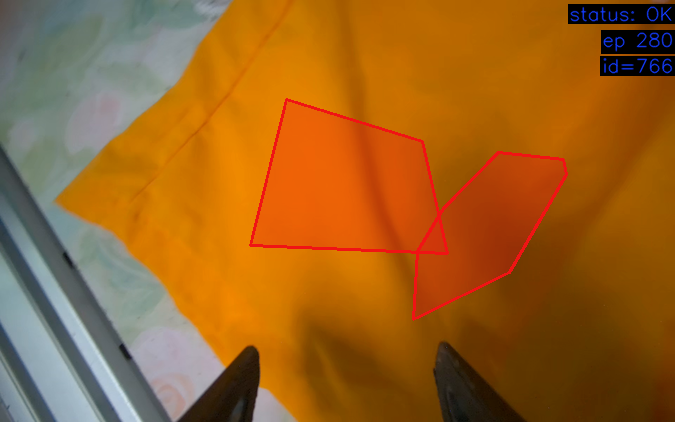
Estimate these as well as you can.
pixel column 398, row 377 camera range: 0.13 m.
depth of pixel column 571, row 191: 0.13 m.
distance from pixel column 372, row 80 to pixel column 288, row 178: 0.07 m.
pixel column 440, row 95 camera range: 0.14 m.
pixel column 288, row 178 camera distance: 0.13 m.
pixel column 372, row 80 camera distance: 0.14 m.
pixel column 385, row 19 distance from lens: 0.14 m.
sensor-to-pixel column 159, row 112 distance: 0.15 m.
